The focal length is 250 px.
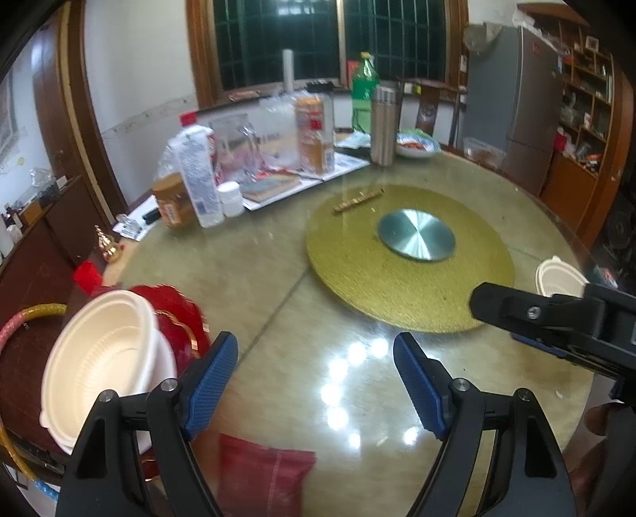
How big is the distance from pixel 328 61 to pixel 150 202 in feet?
4.87

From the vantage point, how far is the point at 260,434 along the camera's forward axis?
0.19 meters

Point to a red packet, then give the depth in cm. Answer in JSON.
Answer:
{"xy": [262, 473], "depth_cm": 14.5}

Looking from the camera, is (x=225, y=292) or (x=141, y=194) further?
(x=141, y=194)

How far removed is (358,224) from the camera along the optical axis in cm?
36.9

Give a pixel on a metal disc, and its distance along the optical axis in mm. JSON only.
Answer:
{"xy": [415, 235], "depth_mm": 340}

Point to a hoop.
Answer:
(22, 319)

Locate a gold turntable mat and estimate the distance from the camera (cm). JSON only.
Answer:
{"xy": [410, 259], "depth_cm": 31.2}

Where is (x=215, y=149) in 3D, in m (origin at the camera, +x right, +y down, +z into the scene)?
(-0.185, -0.222, 0.386)

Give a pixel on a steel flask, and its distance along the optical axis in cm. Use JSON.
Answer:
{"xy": [384, 125], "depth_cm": 47.4}

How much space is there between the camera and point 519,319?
7.6cm

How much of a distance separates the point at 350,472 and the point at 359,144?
0.69m

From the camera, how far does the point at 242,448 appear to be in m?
0.16

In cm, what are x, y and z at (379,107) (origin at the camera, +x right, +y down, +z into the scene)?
(14.3, -36.0, 44.5)

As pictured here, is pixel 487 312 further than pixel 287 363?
No

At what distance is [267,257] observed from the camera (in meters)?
0.36

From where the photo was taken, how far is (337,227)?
0.37 metres

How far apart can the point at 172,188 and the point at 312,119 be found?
0.30m

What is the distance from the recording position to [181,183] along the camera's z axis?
34.1cm

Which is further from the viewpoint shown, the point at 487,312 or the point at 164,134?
the point at 164,134

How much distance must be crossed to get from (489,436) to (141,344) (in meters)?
0.32

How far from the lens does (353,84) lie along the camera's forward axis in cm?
68.1
